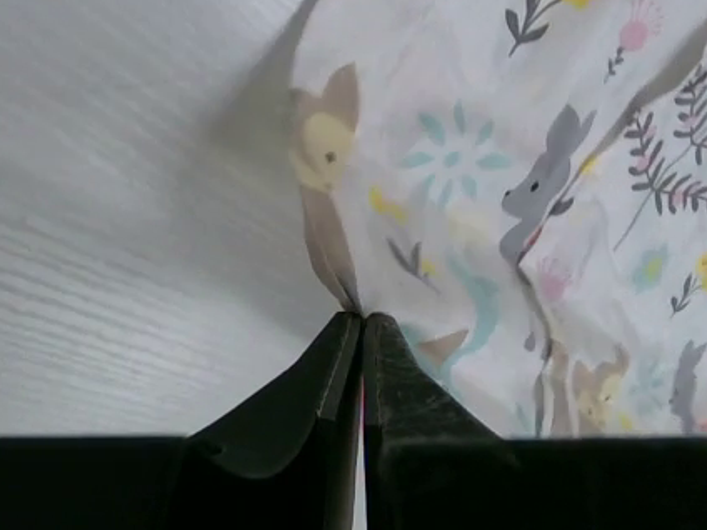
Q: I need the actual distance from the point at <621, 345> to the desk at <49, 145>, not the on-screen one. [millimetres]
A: 256
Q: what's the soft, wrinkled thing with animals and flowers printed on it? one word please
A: cloth
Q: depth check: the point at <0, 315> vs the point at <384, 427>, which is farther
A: point at <0, 315>
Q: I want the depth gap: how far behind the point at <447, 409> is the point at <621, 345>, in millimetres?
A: 213
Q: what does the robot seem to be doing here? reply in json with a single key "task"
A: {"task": "grasping the edge of a cloth, maybe to fold or move it"}
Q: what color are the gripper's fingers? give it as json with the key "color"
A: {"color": "black"}
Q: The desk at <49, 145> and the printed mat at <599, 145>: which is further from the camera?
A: printed mat
